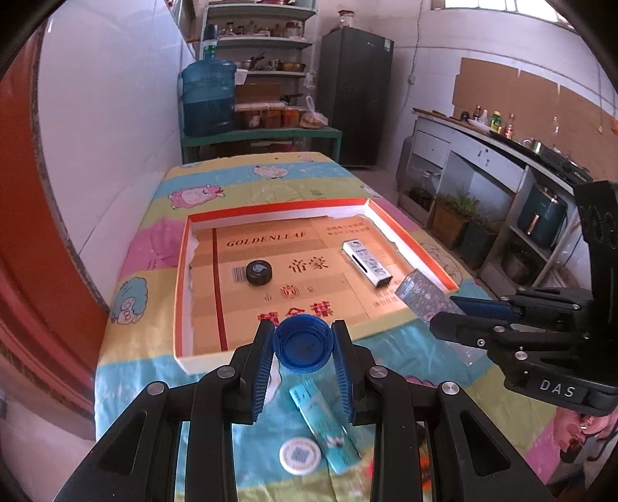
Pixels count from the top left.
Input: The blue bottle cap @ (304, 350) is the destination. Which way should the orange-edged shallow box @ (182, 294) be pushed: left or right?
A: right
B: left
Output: A
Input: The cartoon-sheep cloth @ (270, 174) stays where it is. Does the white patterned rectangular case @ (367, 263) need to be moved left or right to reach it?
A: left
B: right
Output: A
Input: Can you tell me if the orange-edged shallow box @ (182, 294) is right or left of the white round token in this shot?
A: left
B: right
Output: A
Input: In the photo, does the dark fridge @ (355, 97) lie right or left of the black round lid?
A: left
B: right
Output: B
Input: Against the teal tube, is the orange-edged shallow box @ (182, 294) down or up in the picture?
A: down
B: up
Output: B
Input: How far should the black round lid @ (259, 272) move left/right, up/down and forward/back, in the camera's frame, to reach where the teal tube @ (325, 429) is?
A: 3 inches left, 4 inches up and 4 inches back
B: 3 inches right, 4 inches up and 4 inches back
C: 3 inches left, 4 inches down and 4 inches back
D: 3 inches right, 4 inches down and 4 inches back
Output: D
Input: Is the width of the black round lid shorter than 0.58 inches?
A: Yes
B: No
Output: B
